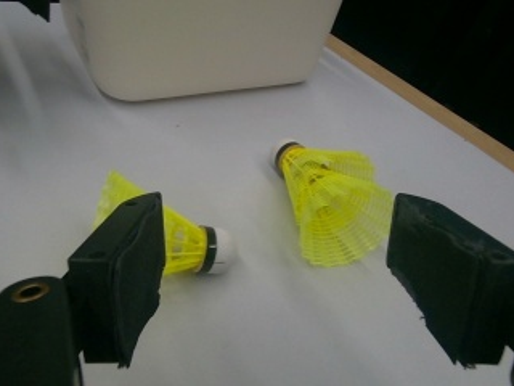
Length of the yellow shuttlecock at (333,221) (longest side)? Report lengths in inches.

3.1 inches

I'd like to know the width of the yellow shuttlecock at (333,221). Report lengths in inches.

2.1 inches

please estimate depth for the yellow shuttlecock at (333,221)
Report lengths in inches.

9.7 inches

